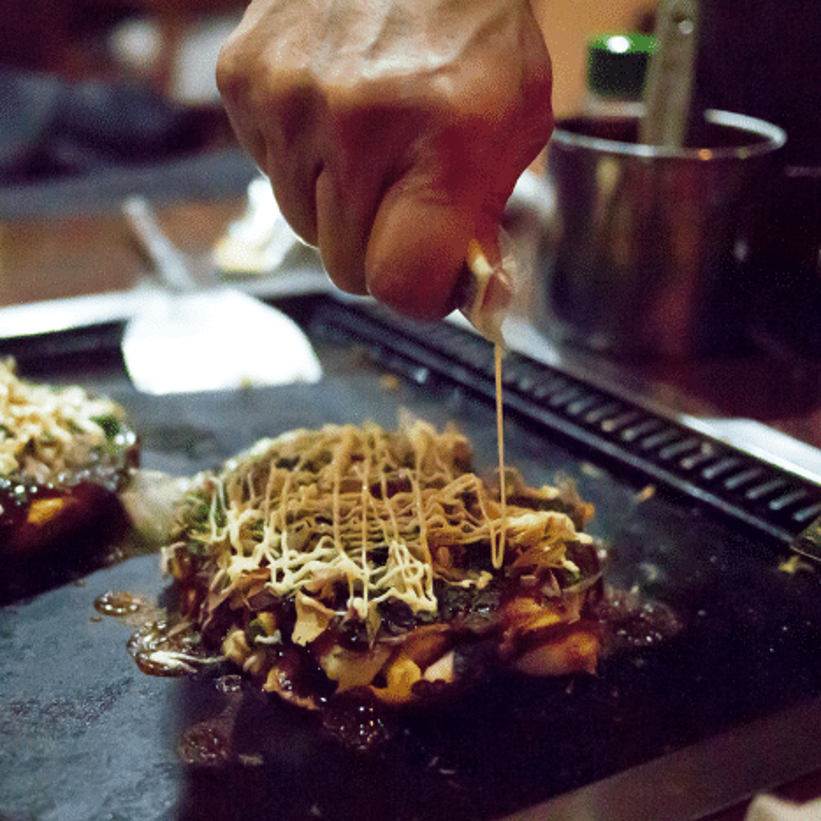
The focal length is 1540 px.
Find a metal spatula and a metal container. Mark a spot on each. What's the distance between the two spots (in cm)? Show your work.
Metal spatula: pixel (206, 329), depth ≈ 76.4 cm
Metal container: pixel (651, 234), depth ≈ 70.5 cm
Difference in the image plane ≈ 20.8 cm
Depth difference = 76.4 − 70.5 = 5.9 cm
Total distance = √(difference in the image plane² + depth difference²) = √(20.8² + 5.9²) = 21.6 cm
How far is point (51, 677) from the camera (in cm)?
53.7
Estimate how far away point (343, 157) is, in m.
0.50
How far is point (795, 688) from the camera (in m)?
0.52
